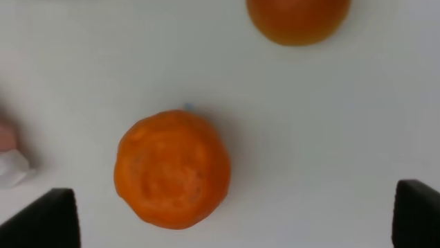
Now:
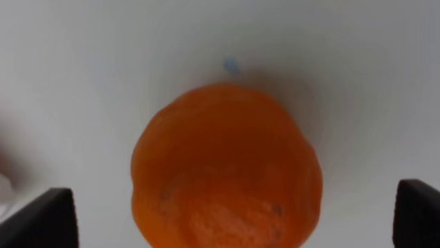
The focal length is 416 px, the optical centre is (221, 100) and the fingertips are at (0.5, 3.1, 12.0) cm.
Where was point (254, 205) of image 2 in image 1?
[187, 171]
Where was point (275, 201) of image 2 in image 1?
[199, 170]
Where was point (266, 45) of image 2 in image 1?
[210, 95]
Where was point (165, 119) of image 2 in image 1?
[143, 122]
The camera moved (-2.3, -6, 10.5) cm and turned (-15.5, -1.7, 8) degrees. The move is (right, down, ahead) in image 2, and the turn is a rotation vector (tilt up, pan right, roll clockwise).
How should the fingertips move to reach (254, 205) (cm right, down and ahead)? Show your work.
Same point in image 1: (187, 171)
Lens distortion: small
Without the rotation = (187, 171) rotated by (15.5, 1.7, -8) degrees = (202, 61)
Parallax in y = 61 - 205 = -144 px
Pixels from centre = 61 - 100 = -39 px
Depth = (focal length · move down - pixels from centre · move ahead) / parallax = (416 · (-6) - (-39) · 10.5) / (-144) = (-2496 - (-409.5)) / (-144) = -2086.5 / (-144) = 14.5 cm
Right of the camera = (x - centre x) · depth / focal length = (254 - 221) · 14.5 / 416 = 1.2 cm
Down from the camera = (y - centre y) · depth / focal length = (205 - 100) · 14.5 / 416 = 3.7 cm
Offset = (right, down, depth) - fingertips = (1.2, 3.7, 14.5) - (0.5, 3.1, 12.0) = (0.7, 0.6, 2.5) cm
Between the fingers? no
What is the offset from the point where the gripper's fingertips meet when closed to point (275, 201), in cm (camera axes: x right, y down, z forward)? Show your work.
Same point in image 1: (199, 170)
Lens distortion: small
Without the rotation = (199, 170) rotated by (15.5, 1.7, -8) degrees = (214, 58)
Parallax in y = 58 - 201 = -143 px
Pixels from centre = 58 - 100 = -42 px
Depth = (focal length · move down - pixels from centre · move ahead) / parallax = (416 · (-6) - (-42) · 10.5) / (-143) = (-2496 - (-441)) / (-143) = -2055 / (-143) = 14.4 cm
Right of the camera = (x - centre x) · depth / focal length = (275 - 221) · 14.4 / 416 = 1.9 cm
Down from the camera = (y - centre y) · depth / focal length = (201 - 100) · 14.4 / 416 = 3.5 cm
Offset = (right, down, depth) - fingertips = (1.9, 3.5, 14.4) - (0.5, 3.1, 12.0) = (1.4, 0.4, 2.4) cm
Between the fingers? no
